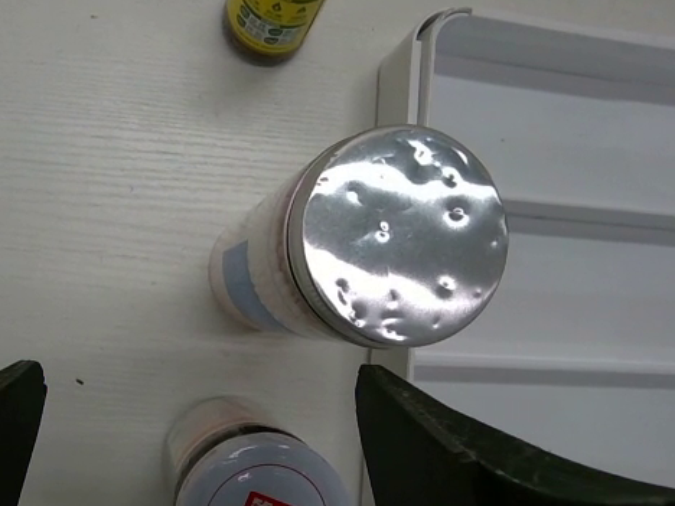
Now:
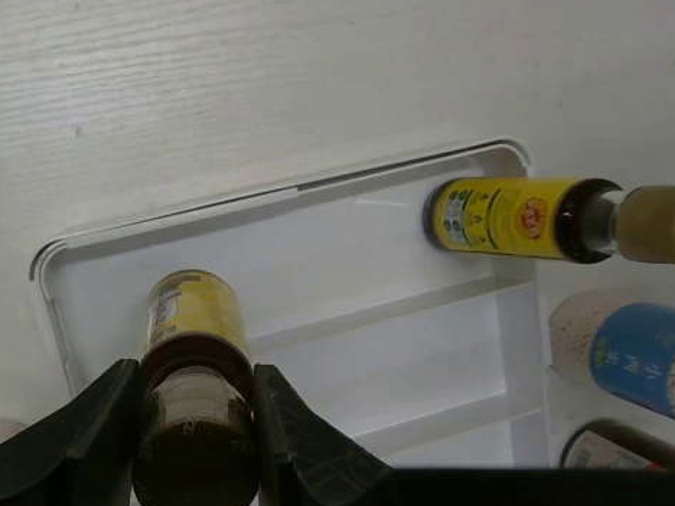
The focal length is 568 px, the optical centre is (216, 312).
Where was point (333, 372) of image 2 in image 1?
[627, 283]
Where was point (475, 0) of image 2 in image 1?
out of view
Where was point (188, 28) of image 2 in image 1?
out of view
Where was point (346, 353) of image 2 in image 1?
[643, 267]
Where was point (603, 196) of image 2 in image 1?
out of view
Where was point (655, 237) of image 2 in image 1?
out of view
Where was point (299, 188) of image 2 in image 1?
out of view
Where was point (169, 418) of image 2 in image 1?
moved
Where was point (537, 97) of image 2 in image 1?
out of view
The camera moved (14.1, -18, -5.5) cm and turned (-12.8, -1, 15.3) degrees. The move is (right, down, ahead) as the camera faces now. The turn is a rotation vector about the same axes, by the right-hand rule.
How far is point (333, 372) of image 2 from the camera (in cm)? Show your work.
In image 1: (627, 283)
Lens distortion: small
With the camera's turn undone = (627, 283) rotated by (12.8, 1, -15.3) degrees = (626, 33)
Disparity in y = 33 − 372 = -339 px
Pixels from centre = 33 − 312 = -279 px
Depth = (focal length × move down − pixels from centre × move ahead) / disparity = (568 × (-18) − (-279) × (-5.5)) / (-339) = (-10224 − 1534.5) / (-339) = -11758.5 / (-339) = 34.7 cm
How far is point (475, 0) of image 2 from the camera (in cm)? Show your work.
In image 1: out of view, so can't triangulate
Depth by eye ≈ 32.3 cm
